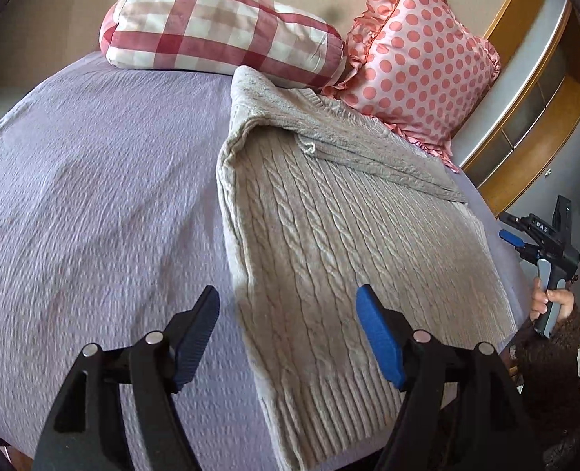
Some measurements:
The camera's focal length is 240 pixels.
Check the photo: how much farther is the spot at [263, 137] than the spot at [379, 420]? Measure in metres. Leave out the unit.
0.119
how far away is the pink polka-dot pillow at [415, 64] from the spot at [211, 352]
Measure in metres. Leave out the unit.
0.557
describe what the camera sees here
A cable-knit beige blanket is spread over a purple-grey bed with patterned pillows at the far end, gripper fingers in the foreground, and a hand holding another gripper device at the right.
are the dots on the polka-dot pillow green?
No, they're a reddish pink.
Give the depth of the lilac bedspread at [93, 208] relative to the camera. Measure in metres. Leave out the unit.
0.116
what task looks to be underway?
Spreading or folding a knit blanket on a bed.
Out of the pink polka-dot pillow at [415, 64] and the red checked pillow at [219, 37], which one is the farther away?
pink polka-dot pillow
